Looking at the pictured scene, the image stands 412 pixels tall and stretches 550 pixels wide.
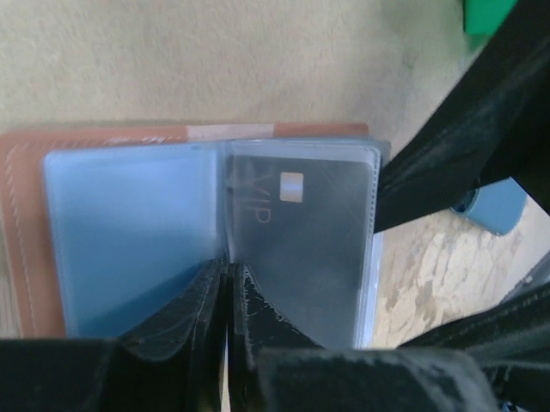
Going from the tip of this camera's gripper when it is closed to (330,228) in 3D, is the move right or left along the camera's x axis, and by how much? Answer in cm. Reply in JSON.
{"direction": "right", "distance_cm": 3.9}

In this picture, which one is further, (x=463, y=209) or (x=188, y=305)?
(x=463, y=209)

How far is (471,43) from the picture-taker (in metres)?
0.260

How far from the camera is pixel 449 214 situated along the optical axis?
288 millimetres

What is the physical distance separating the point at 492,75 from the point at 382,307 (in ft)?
0.568

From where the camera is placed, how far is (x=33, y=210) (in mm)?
105

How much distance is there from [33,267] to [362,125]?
0.163 meters

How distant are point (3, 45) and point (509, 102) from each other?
0.146 metres

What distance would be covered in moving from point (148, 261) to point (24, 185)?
0.046 metres

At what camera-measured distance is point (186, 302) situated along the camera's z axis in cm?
9.6

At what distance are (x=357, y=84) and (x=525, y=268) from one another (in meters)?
0.384

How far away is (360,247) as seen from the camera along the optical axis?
0.134 meters

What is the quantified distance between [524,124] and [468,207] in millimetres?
144

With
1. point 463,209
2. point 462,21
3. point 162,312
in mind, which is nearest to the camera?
point 162,312

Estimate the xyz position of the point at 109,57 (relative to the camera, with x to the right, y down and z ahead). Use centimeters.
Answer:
(-5.2, -4.6, 11.2)

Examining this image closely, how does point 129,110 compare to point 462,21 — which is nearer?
point 129,110

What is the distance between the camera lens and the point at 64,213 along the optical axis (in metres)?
0.107

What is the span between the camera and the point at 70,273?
0.111 meters

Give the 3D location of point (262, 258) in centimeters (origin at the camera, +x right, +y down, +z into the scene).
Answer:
(-0.5, 2.1, 14.8)

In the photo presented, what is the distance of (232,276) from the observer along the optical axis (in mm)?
131

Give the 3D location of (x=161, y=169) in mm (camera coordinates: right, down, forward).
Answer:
(-39, -12, 124)

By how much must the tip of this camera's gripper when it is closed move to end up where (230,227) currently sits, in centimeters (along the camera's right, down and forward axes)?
(0.1, -1.7, 0.2)

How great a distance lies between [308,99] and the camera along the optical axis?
0.560 feet

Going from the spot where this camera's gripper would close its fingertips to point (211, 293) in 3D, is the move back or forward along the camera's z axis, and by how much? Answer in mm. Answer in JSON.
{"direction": "back", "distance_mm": 41}

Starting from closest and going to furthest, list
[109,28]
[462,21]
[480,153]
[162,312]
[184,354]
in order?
[184,354]
[162,312]
[109,28]
[480,153]
[462,21]

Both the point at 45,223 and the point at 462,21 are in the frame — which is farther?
the point at 462,21

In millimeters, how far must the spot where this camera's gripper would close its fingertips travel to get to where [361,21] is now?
136
